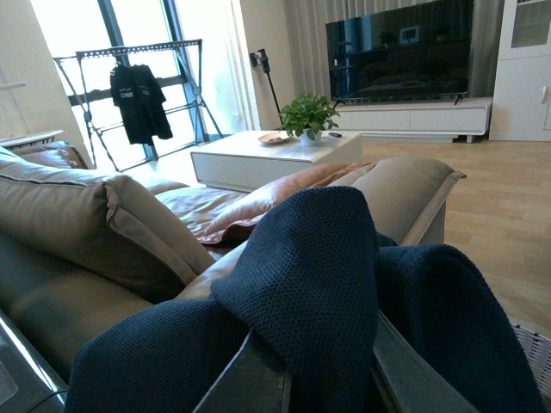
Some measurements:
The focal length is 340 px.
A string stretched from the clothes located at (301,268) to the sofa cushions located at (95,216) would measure 541 mm.
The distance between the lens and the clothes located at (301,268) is 72 mm.
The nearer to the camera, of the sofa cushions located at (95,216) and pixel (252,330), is pixel (252,330).
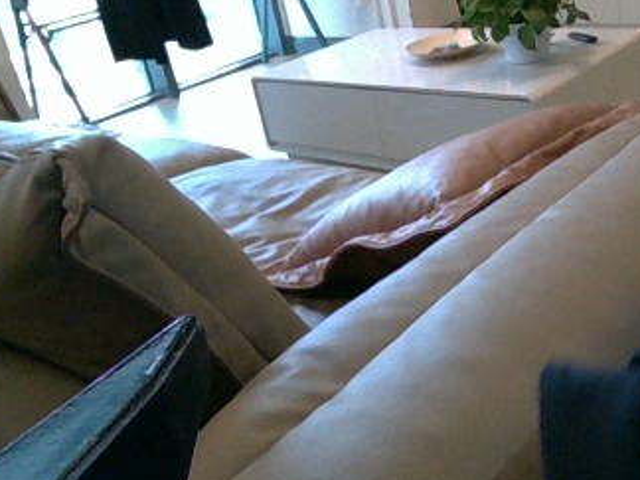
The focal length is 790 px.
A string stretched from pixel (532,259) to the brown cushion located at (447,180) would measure 358 mm.
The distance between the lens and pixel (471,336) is 549 mm.
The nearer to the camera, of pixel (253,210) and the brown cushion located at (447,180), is the brown cushion located at (447,180).
